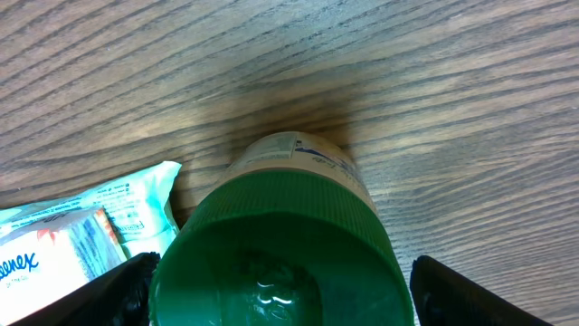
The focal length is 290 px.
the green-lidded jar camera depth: 0.066 m
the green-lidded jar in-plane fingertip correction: 0.002 m to the left, 0.024 m up
